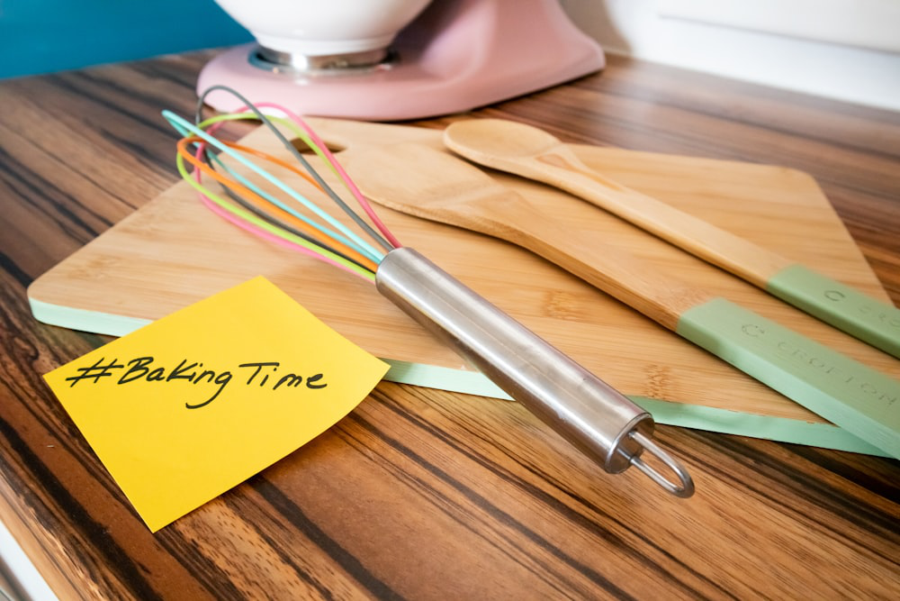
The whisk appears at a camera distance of 24 centimeters.
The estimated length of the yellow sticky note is 8 centimeters.
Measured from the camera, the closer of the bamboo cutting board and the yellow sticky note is the yellow sticky note.
